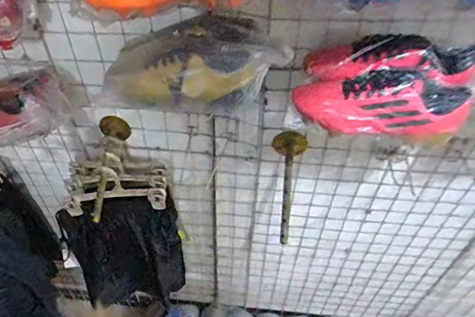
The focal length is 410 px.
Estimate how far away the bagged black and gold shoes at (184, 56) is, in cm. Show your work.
Endpoints: (119, 50), (291, 61)
Actual span ≈ 27.4 cm
Span in pixels = sqrt((291 - 119)^2 + (61 - 50)^2) = 172 px
Depth = focal length * actual span / span in pixels = 410 * 27.4 / 172 = 65.3 cm
